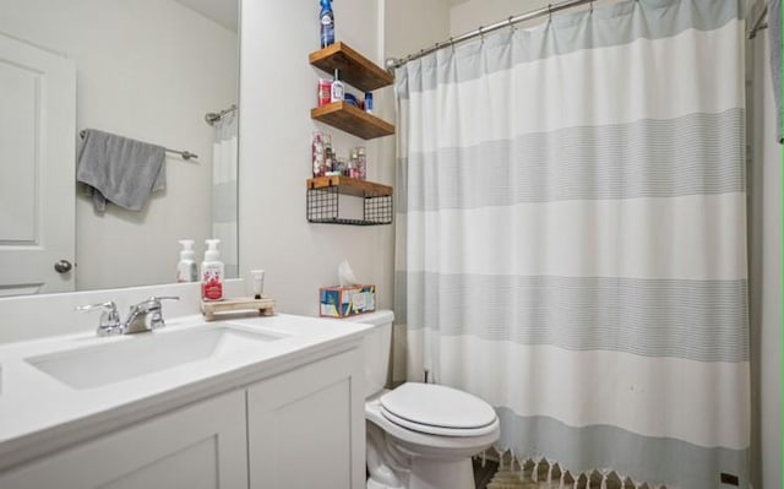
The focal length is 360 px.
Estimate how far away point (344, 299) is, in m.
1.465
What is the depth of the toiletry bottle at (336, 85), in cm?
143.1
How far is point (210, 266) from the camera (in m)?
1.052
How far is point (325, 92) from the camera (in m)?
1.445
